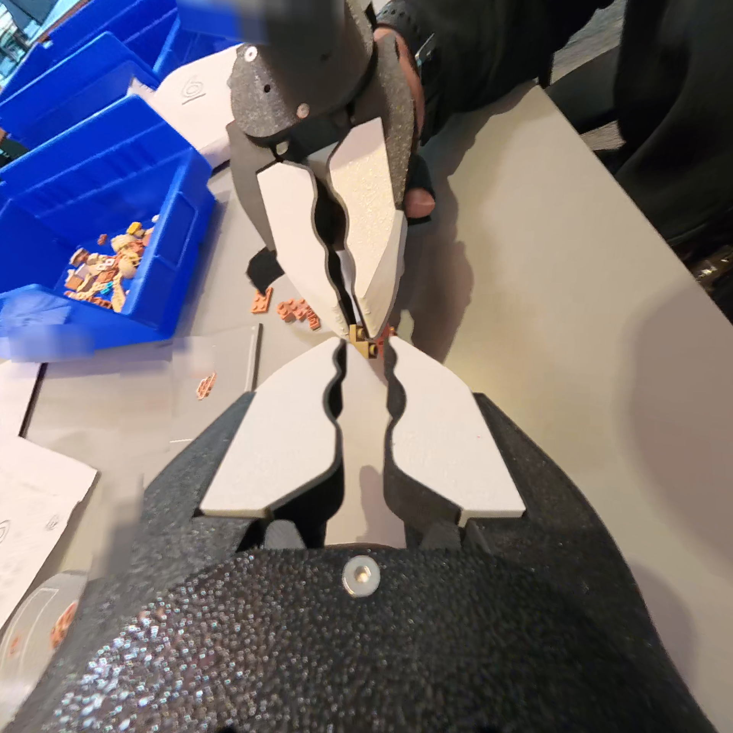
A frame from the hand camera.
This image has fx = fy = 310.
Ranking pixel (213,425) and pixel (36,603) by distance from the camera, which comes out farther?
[A] pixel (213,425)
[B] pixel (36,603)
[B] pixel (36,603)
Pixel (669,212) and pixel (297,133): which of them is farther from the lens?
[A] pixel (297,133)
[B] pixel (669,212)
[B] pixel (669,212)
Need depth of pixel (213,417) from the camera.
[A] 32.5 inches
[B] 9.4 inches
[C] 17.5 inches
[B] 9.4 inches
How far back from the lens is pixel (713,290)?
[A] 6.5 inches
[B] 3.7 inches
[C] 2.1 inches
[A] 6.5 inches
What's the distance to pixel (609,449) from the camera position?
[A] 11.3 inches
[B] 5.8 inches
[B] 5.8 inches
What is the distance between pixel (213,425) and pixel (297,133), measured point to point?
[A] 2.6 inches
[B] 5.5 inches
[B] 5.5 inches
